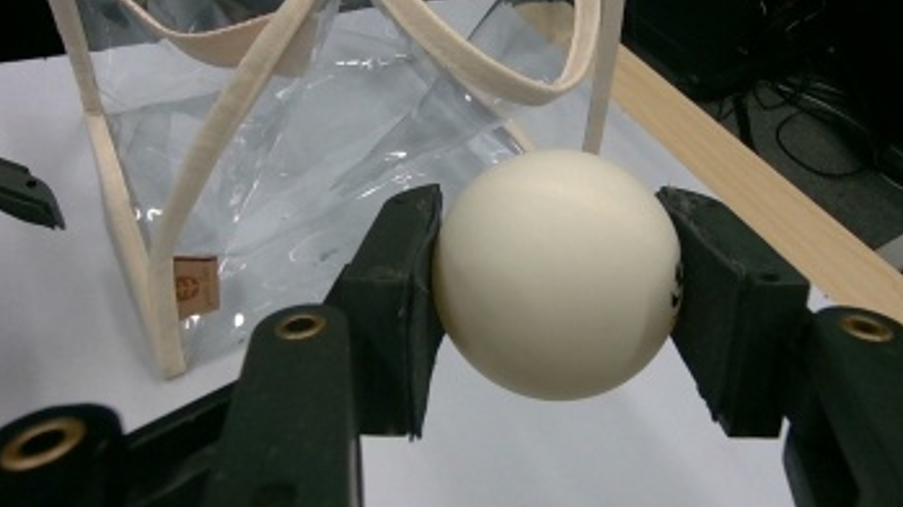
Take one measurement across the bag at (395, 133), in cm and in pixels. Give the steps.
Physical size ≈ 31.5 cm
Edges: (89, 133), (601, 133)
Size in the image = 601 - 89 = 512 px
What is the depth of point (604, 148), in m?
0.42
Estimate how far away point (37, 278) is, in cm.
27.9
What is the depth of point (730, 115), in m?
1.60
